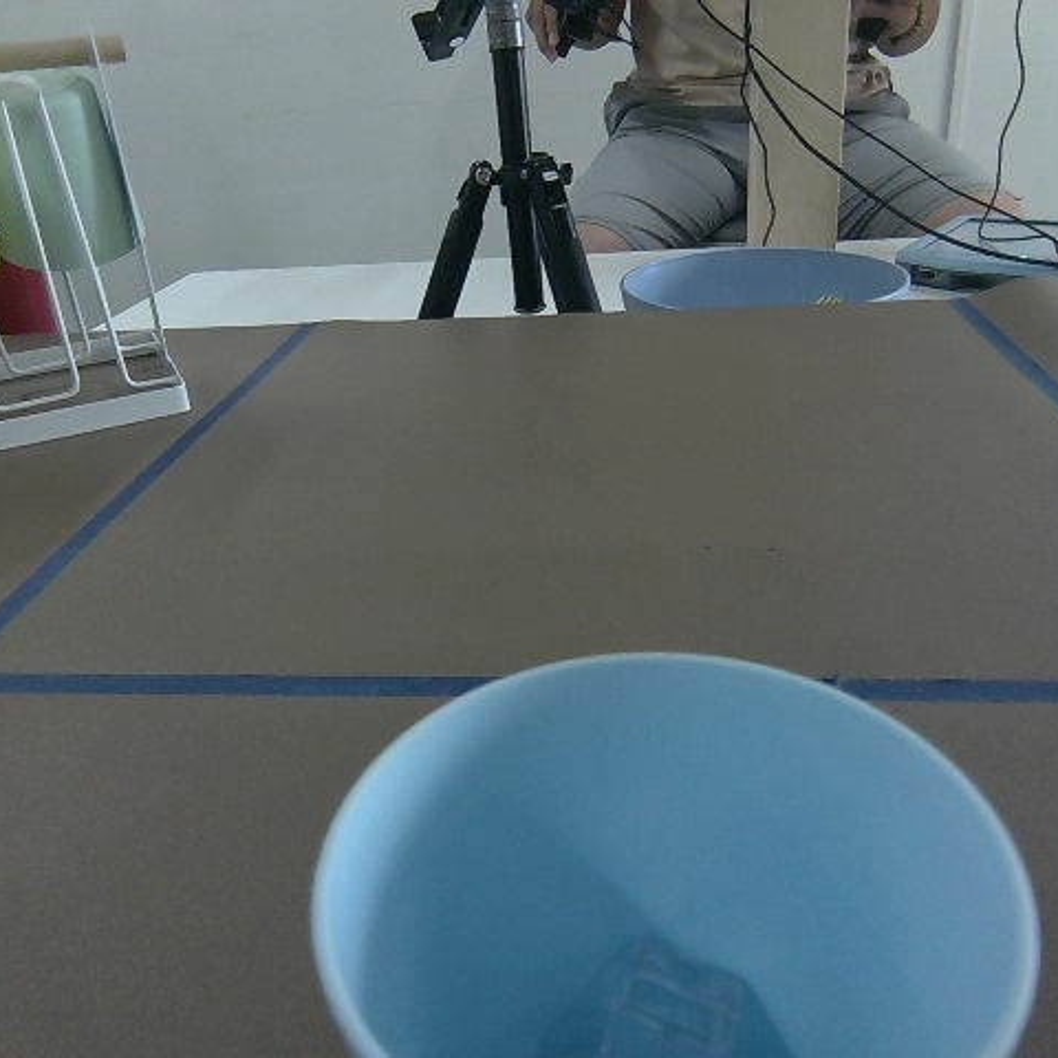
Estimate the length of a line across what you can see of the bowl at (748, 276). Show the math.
Actual span ≈ 19.6 cm
Opposite edges: (622, 282), (904, 270)
Span in the image = sqrt((904 - 622)^2 + (282 - 270)^2) = 282 px
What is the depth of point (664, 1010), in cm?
16.0
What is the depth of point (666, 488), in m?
0.405
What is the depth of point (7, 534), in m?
0.407
